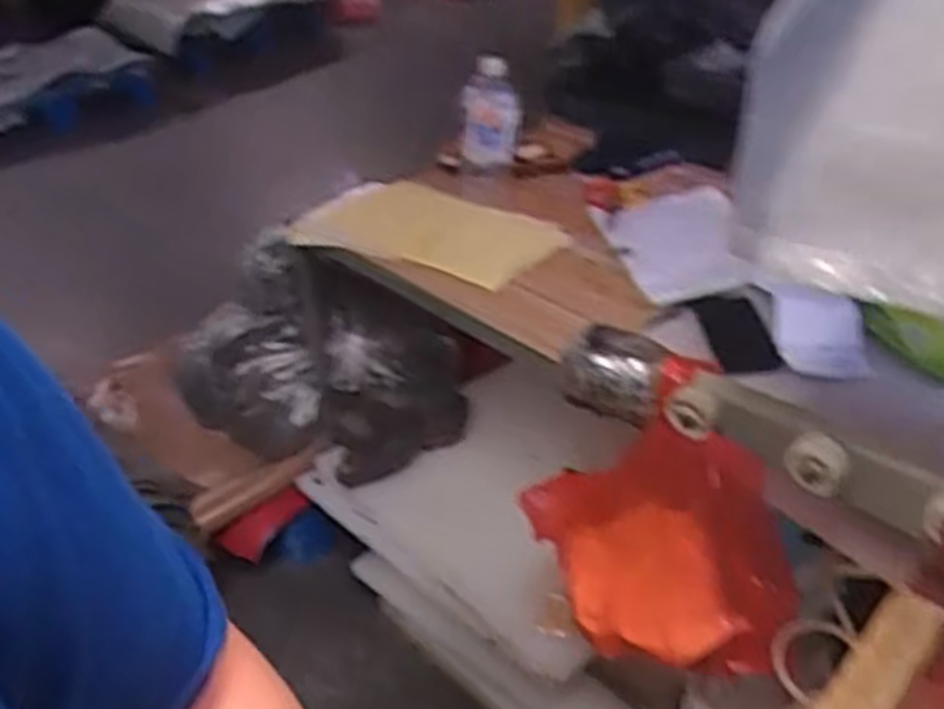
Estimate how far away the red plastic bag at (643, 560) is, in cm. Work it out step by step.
Opposite edges: (536, 537), (780, 537)
Physical size ≈ 25.2 cm
Apparent size = 780 − 536 = 244 px
Focal length ≈ 990 px
Depth = focal length × physical size ÷ apparent size = 990 × 25.2 ÷ 244 = 102.2 cm
